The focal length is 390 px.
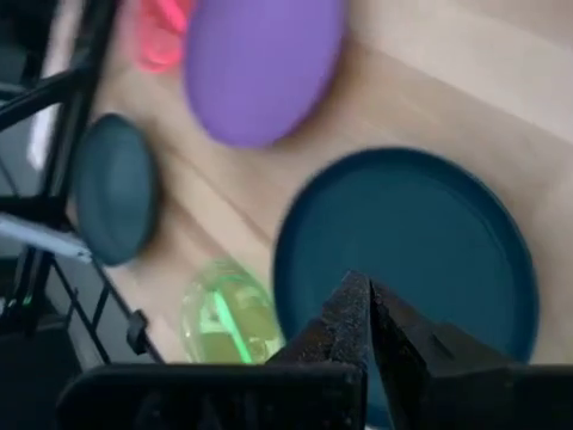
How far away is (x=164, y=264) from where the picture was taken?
481 millimetres

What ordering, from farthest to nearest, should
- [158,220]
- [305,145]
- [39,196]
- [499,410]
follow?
[39,196]
[158,220]
[305,145]
[499,410]

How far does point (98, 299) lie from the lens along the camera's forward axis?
2463 millimetres

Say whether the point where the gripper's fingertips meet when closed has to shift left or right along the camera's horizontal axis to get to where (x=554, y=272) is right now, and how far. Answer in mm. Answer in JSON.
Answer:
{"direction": "right", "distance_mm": 139}

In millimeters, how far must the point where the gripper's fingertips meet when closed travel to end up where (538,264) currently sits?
176

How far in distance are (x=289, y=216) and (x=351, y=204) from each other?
5.2 centimetres

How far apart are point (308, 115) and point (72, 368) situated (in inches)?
109.39

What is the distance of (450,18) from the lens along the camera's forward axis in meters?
0.254

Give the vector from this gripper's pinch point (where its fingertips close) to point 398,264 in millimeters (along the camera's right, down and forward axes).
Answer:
(60, 17, 168)

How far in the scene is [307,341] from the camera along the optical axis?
0.066 meters

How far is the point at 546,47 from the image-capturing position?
21.7 centimetres

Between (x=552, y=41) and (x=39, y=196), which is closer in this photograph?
(x=552, y=41)

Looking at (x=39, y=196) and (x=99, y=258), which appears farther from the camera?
(x=39, y=196)

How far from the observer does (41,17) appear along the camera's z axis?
92.58 inches

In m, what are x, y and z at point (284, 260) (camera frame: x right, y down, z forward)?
(-0.001, 0.038, 0.321)

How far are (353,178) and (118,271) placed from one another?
0.401 m

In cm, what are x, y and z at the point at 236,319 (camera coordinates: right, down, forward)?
(-4.9, 10.6, 39.9)

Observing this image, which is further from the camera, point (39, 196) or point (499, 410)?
point (39, 196)

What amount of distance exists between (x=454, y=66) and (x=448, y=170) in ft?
0.243

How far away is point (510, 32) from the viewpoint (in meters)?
0.230

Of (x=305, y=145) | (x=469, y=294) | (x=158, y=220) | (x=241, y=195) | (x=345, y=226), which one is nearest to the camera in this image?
(x=469, y=294)

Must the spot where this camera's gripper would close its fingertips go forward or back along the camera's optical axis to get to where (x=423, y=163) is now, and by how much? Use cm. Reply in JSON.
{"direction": "forward", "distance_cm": 14.4}

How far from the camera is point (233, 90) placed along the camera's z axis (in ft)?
1.249

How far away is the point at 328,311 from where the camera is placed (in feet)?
0.258

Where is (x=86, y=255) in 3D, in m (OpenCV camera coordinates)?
(-0.298, 0.060, 0.611)

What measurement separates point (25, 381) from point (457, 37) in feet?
9.394

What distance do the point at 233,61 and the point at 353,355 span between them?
36.7 centimetres
